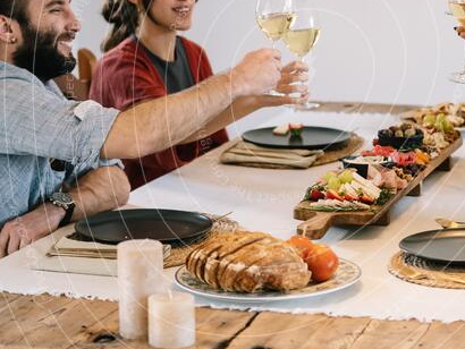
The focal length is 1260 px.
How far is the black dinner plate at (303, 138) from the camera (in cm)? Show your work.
Edges: (241, 138), (351, 138)
True span: about 25.5 cm
Apparent span = 351 - 241 = 110 px
Distance = focal length * true span / apparent span = 1260 * 25.5 / 110 = 292.1 cm
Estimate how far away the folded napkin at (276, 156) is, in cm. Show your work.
Edges: (221, 151), (317, 163)
True span: about 21.6 cm
Apparent span = sqrt((317 - 221)^2 + (163 - 151)^2) = 97 px
Distance = focal length * true span / apparent span = 1260 * 21.6 / 97 = 280.6 cm
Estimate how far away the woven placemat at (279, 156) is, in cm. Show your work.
Edges: (220, 153), (360, 149)
True span: about 31.7 cm
Apparent span = sqrt((360 - 220)^2 + (153 - 149)^2) = 140 px
Distance = focal length * true span / apparent span = 1260 * 31.7 / 140 = 285.3 cm
